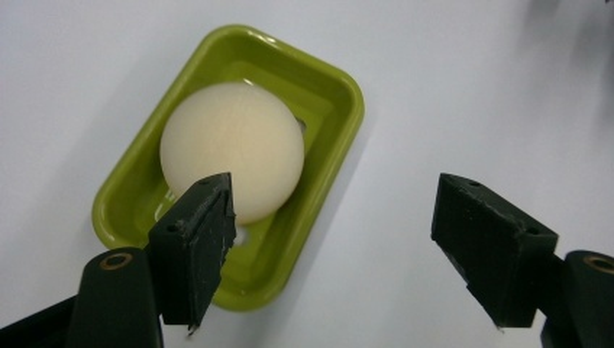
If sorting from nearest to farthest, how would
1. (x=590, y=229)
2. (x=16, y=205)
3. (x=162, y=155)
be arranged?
(x=162, y=155) < (x=16, y=205) < (x=590, y=229)

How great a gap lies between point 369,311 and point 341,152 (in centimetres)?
9.0

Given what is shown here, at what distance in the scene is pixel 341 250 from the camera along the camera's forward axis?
0.179m

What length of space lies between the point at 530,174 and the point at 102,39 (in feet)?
0.941

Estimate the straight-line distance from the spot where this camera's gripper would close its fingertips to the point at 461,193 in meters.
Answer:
0.043

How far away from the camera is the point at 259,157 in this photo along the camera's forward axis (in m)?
0.138

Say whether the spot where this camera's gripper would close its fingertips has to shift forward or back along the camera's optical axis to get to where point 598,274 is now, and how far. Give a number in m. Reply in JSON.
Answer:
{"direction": "back", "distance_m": 0.054}

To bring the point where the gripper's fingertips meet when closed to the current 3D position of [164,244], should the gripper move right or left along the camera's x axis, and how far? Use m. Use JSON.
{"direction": "left", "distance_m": 0.039}

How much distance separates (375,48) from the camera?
0.706 ft

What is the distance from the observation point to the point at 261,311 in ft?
0.548

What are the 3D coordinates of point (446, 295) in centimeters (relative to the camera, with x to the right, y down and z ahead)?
(8.0, 6.9, 18.0)

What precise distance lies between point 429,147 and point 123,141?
0.186 metres

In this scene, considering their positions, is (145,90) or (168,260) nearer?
(168,260)

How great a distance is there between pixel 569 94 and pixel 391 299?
0.641ft

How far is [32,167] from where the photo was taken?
0.564 feet

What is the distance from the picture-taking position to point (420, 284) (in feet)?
0.590

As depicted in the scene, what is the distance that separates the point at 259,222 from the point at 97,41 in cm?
15.2

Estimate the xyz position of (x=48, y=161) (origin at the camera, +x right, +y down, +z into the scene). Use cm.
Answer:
(-14.4, -0.7, 17.4)

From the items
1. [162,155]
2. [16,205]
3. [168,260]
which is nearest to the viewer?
[168,260]

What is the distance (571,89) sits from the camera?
0.225 metres

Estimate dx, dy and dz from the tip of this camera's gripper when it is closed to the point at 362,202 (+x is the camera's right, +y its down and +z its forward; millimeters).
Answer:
(23, 9, 74)

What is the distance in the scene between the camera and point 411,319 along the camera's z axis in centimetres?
17.5

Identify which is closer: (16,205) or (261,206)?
(261,206)

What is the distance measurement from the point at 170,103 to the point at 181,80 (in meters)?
0.013

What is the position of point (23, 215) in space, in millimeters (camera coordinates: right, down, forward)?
(-151, 22, 166)

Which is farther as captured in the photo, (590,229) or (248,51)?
(590,229)

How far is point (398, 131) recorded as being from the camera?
20.2 cm
